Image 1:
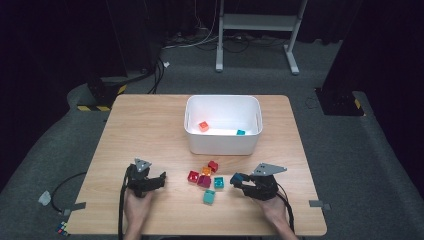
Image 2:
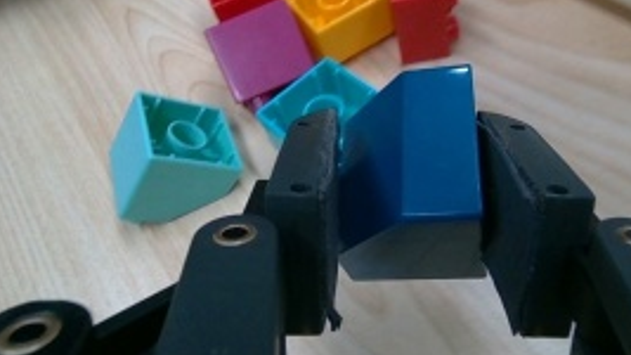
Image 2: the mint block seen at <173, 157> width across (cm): 4
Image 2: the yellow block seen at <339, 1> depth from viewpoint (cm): 20
